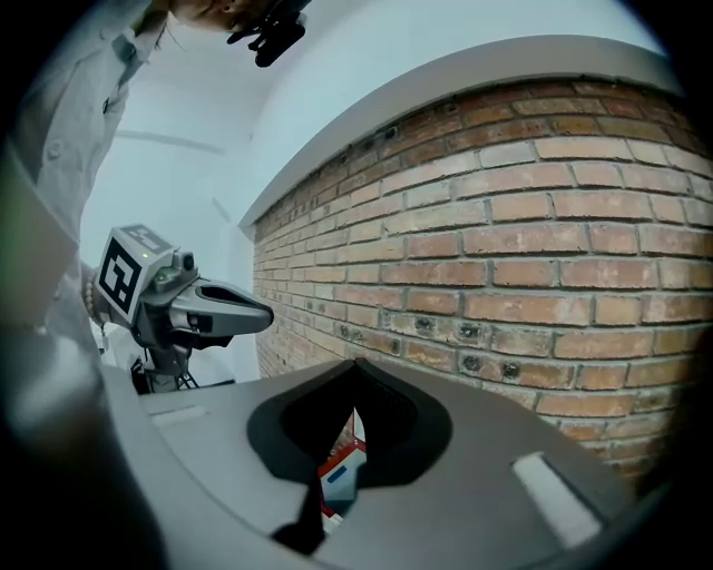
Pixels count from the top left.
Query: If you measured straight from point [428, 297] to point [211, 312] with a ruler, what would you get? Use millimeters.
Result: Just about 356 millimeters.
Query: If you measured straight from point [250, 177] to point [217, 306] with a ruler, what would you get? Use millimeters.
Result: Just about 1229 millimeters.
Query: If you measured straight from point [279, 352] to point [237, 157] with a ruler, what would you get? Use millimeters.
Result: Just about 1645 millimeters.
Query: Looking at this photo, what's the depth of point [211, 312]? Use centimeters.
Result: It's 12.7 centimeters away.
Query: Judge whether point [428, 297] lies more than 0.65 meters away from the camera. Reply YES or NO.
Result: NO
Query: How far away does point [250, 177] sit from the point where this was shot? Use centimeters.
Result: Looks like 92.5 centimeters.
